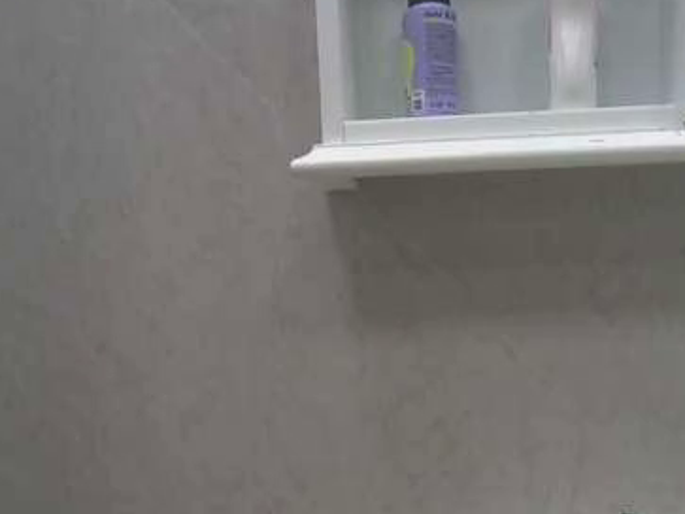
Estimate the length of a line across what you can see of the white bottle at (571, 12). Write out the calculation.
Actual size ≈ 3.6 cm
Endpoints: (549, 12), (599, 14)
Apparent size = √((599 - 549)² + (14 - 12)²) = 50 px
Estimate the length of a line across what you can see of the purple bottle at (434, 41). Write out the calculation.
Actual size ≈ 4.0 cm
Endpoints: (405, 43), (456, 41)
Apparent size = √((456 - 405)² + (43 - 41)²) = 51 px
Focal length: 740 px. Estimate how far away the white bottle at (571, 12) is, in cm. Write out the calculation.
Distance = focal length × actual size / apparent size = 740 × 3.6 / 50 = 53.3 cm
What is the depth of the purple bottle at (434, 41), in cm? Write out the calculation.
Distance = focal length × actual size / apparent size = 740 × 4.0 / 51 = 58.0 cm
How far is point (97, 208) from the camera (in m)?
0.68
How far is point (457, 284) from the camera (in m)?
0.66
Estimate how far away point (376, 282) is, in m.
0.67
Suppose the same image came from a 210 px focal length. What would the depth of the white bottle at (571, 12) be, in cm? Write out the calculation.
Distance = focal length × actual size / apparent size = 210 × 3.6 / 50 = 15.1 cm
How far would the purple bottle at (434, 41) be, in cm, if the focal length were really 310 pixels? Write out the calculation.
Distance = focal length × actual size / apparent size = 310 × 4.0 / 51 = 24.3 cm
